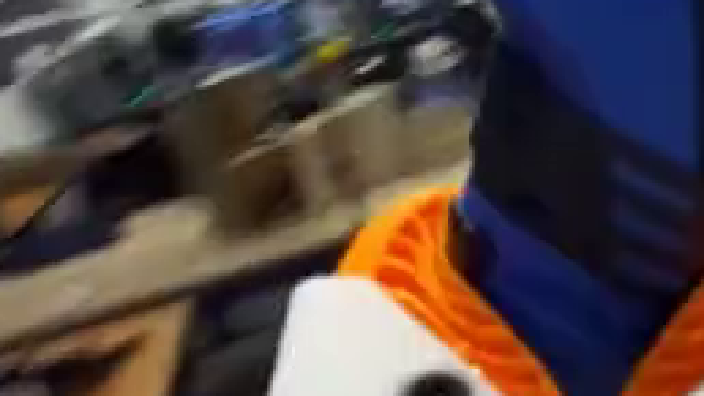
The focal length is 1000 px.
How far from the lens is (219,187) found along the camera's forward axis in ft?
7.876

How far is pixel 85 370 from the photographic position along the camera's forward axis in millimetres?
1768

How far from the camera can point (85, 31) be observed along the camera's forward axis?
513.4 cm

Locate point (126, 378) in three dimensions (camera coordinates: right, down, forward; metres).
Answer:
(-0.335, 0.276, 1.681)

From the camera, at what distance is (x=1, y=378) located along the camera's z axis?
1.702 metres

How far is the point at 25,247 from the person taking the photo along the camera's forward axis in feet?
9.645

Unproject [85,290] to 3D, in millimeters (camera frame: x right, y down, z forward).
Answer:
(-538, 189, 2278)

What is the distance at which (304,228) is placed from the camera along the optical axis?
222.2cm

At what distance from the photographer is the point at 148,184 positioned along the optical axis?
4.241m

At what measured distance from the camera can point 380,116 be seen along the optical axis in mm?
2314

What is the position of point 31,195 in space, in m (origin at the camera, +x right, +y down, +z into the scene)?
(-1.141, -0.021, 4.007)

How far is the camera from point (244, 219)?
2.384 m
